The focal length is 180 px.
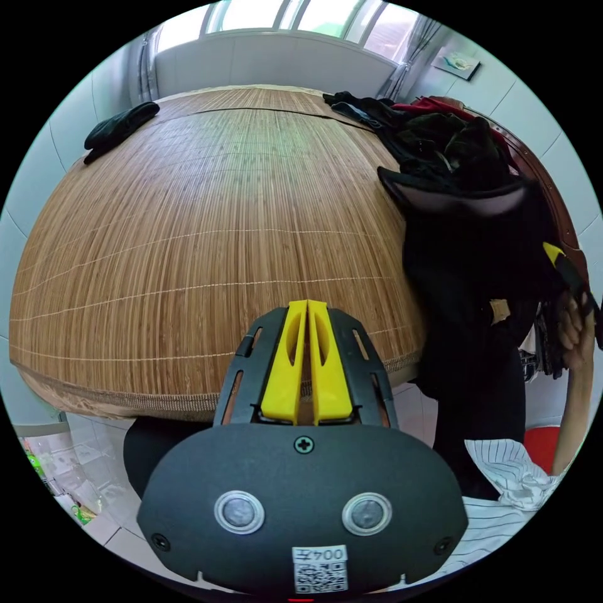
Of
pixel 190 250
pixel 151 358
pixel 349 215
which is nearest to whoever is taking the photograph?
pixel 151 358

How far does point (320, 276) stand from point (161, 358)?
0.691 feet

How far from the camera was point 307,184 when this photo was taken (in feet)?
0.905

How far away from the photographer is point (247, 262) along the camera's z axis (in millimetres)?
203

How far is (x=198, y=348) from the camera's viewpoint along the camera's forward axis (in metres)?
0.161

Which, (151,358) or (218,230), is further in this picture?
(218,230)

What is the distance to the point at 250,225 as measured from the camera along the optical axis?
220 millimetres

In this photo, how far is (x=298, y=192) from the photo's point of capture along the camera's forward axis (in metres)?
0.263

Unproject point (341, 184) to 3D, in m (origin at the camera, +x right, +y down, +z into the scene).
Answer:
(0.072, -0.244, 0.299)

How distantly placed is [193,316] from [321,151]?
1.486 ft

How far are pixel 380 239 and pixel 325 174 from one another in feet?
0.585

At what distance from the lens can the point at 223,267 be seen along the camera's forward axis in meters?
0.194

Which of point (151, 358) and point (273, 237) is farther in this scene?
point (273, 237)

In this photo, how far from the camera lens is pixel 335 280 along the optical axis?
225 mm

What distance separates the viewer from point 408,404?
0.887m

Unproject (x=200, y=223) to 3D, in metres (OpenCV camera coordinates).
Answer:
(-0.144, -0.116, 0.204)

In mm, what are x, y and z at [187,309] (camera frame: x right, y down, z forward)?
(-129, 2, 170)

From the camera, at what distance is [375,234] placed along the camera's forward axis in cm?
27.3

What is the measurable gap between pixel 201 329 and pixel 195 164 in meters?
0.331

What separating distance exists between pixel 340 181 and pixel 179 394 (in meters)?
0.431

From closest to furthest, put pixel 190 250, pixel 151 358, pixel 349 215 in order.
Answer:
1. pixel 151 358
2. pixel 190 250
3. pixel 349 215

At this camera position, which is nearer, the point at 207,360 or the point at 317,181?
the point at 207,360

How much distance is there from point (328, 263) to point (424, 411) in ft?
4.128
